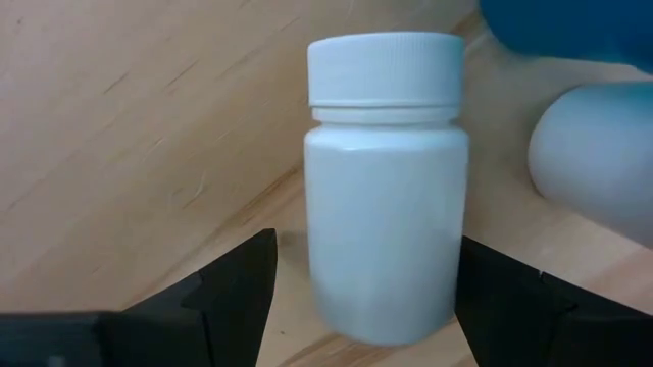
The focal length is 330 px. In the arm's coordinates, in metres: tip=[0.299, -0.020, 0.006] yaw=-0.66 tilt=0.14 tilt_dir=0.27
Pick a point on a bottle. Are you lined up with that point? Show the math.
Bottle: at (386, 146)
Going straight down, the gripper lands at: (359, 246)
Error right in the image ≈ 0.000 m
Error up in the image ≈ 0.036 m
Image right, in the arm's axes = (cos(yaw), sin(yaw)) = (cos(-0.66), sin(-0.66)) = (0.790, -0.613)
Image up, in the arm's axes = (-sin(yaw), cos(yaw)) = (0.613, 0.790)
Move = error right × image right + error up × image up = 0.000 × (0.790, -0.613) + 0.036 × (0.613, 0.790) = (0.022, 0.028) m
Target = tip + move = (0.299, -0.020) + (0.022, 0.028) = (0.321, 0.008) m
Length of the move = √(0.022² + 0.028²) = 0.036 m
Lined up (within 0.02 m)? 0.036 ≥ 0.02, so no
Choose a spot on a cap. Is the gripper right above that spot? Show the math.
Cap: at (395, 69)
Going straight down, the gripper lands at: (359, 246)
Error right in the image ≈ 0.002 m
Error up in the image ≈ 0.052 m
Image right, in the arm's axes = (cos(yaw), sin(yaw)) = (cos(-0.66), sin(-0.66)) = (0.790, -0.613)
Image up, in the arm's axes = (-sin(yaw), cos(yaw)) = (0.613, 0.790)
Move = error right × image right + error up × image up = 0.002 × (0.790, -0.613) + 0.052 × (0.613, 0.790) = (0.033, 0.040) m
Target = tip + move = (0.299, -0.020) + (0.033, 0.040) = (0.332, 0.020) m
Length of the move = √(0.033² + 0.040²) = 0.052 m
Lined up (within 0.02 m)? 0.052 ≥ 0.02, so no
